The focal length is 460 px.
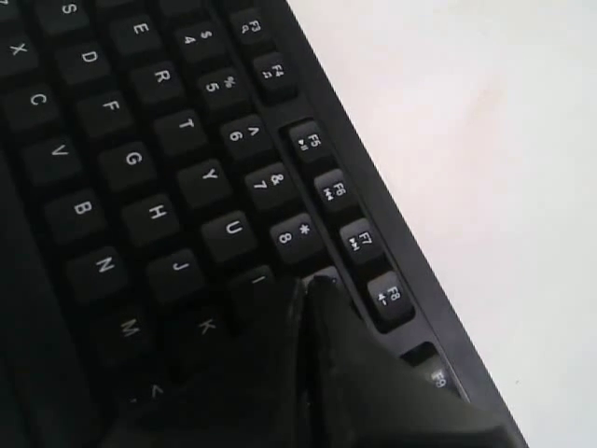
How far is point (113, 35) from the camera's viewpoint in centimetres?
15.5

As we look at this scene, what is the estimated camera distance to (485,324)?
0.178 meters

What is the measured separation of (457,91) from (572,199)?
68 millimetres

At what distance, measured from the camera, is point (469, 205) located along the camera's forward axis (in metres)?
0.191

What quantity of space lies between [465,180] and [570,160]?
55 millimetres

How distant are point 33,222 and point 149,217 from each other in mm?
32

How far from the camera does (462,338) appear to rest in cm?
15.0

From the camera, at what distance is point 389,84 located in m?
0.200

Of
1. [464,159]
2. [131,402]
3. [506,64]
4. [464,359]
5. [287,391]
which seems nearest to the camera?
[287,391]

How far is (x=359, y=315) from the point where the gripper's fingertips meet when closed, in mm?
31

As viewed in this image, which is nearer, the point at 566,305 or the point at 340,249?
the point at 340,249

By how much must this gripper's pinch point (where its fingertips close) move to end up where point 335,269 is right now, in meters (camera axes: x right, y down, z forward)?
(0.010, -0.013, 0.025)

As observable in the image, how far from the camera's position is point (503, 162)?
0.660ft

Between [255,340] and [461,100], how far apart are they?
6.45 inches

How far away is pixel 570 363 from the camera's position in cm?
18.0

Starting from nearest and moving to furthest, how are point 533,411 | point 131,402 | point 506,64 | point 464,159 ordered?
point 131,402
point 533,411
point 464,159
point 506,64

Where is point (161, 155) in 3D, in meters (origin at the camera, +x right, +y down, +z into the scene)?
(-0.043, -0.016, 0.147)

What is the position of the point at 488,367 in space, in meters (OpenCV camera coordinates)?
(0.071, 0.060, 0.173)

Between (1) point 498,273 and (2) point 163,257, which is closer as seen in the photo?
(2) point 163,257

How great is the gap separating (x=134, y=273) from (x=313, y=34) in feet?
0.413

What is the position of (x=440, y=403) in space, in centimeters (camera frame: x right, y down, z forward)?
(1.9, 2.6, 6.1)

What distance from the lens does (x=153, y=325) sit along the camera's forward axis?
132mm

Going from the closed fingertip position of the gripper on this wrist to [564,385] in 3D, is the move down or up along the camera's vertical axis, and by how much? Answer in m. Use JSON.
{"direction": "down", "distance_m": 0.035}

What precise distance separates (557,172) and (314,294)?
0.155m

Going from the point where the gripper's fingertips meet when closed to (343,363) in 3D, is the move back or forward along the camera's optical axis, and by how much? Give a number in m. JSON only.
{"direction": "back", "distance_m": 0.046}

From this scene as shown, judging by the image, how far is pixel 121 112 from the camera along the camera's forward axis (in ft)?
0.486

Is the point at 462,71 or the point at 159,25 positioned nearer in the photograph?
the point at 159,25
